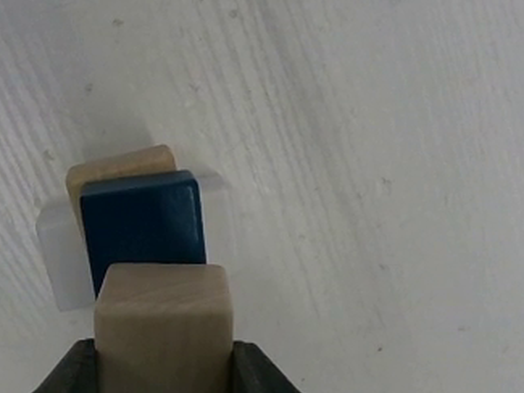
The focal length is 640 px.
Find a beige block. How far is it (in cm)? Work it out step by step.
Location: (162, 335)
Edge pixels: (95, 344), (231, 344)
Span in the image = 231 − 95 = 136 px
True span ≈ 2.9 cm
Distance = focal length × true span ÷ span in the image = 640 × 2.9 ÷ 136 = 13.6 cm
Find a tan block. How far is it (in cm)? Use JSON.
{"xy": [116, 169], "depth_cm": 17.0}
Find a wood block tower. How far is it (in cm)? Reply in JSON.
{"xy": [142, 219], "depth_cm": 15.5}
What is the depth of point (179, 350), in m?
0.134
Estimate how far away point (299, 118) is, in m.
0.193
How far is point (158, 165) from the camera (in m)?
0.170
